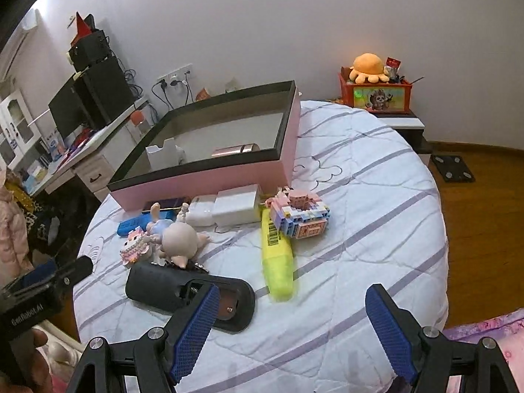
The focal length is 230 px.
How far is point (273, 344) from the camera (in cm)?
15.6
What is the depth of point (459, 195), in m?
1.04
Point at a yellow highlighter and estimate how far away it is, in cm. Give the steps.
Position in the image: (278, 258)
Endpoints: (261, 254), (292, 254)
Size in pixels = 292 − 261 = 31 px
Physical size ≈ 2.6 cm
Distance from the camera = focal length × physical size ÷ size in pixels = 230 × 2.6 ÷ 31 = 19.3 cm
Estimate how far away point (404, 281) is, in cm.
16.6
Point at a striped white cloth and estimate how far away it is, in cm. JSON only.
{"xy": [284, 385], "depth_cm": 13.5}
